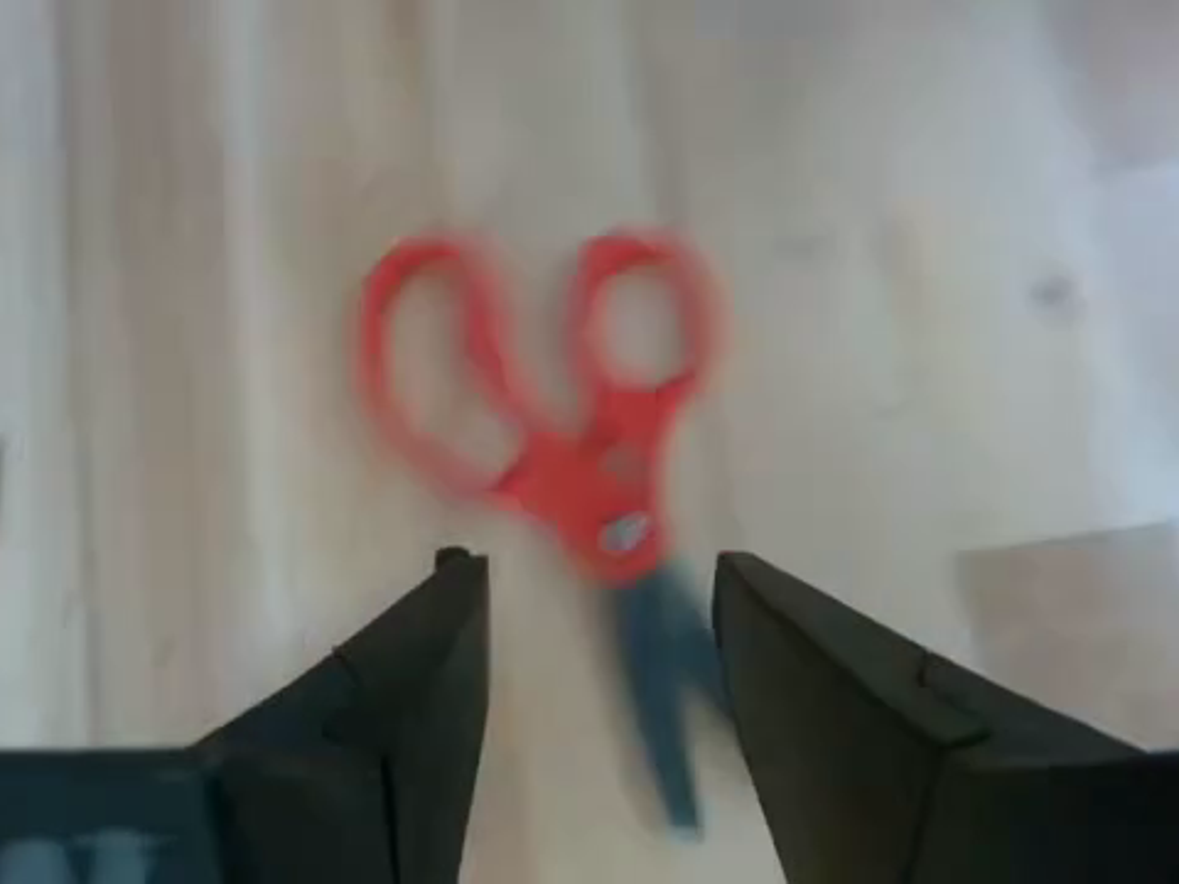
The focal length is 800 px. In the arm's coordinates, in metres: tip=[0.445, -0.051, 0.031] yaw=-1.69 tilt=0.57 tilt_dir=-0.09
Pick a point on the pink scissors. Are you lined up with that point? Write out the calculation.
Pink scissors: at (578, 480)
Going straight down, the gripper lands at: (601, 599)
Gap right in the image ≈ -0.005 m
Gap up in the image ≈ 0.023 m
Image right, in the arm's axes = (cos(yaw), sin(yaw)) = (cos(-1.69), sin(-1.69)) = (-0.119, -0.993)
Image up, in the arm's axes = (-sin(yaw), cos(yaw)) = (0.993, -0.119)
Move = gap right * image right + gap up * image up = -0.005 * (-0.119, -0.993) + 0.023 * (0.993, -0.119) = (0.023, 0.002) m
Target = tip + move = (0.445, -0.051) + (0.023, 0.002) = (0.468, -0.049) m
Length of the move = sqrt(0.023^2 + 0.002^2) = 0.023 m
Lined up (within 0.02 m)? 0.023 >= 0.02, so no
